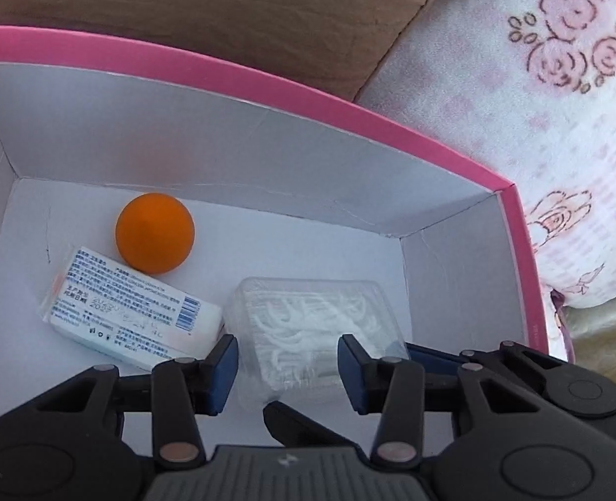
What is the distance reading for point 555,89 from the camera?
0.540ft

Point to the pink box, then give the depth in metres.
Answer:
[193, 63], 0.112 metres

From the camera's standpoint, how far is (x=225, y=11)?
0.110 meters

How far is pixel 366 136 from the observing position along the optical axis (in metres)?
0.161

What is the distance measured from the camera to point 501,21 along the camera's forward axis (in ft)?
0.490

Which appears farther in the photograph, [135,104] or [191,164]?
[191,164]

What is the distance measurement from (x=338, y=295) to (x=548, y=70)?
0.174m

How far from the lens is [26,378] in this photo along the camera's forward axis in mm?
132

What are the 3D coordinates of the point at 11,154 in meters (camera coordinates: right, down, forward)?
(-0.146, -0.049, 0.135)

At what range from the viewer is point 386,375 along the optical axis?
4.28 inches

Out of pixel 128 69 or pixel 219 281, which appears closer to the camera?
pixel 128 69

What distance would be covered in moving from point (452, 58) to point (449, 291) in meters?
0.153

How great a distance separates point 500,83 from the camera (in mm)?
172

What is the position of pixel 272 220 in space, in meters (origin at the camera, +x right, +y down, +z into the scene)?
(-0.022, -0.019, 0.235)

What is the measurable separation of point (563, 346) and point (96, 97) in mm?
579

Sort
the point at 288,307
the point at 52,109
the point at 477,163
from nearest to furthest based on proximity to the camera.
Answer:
the point at 52,109 < the point at 288,307 < the point at 477,163

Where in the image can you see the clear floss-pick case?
(312, 319)

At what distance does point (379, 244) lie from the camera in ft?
0.912

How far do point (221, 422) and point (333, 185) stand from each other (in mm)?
144
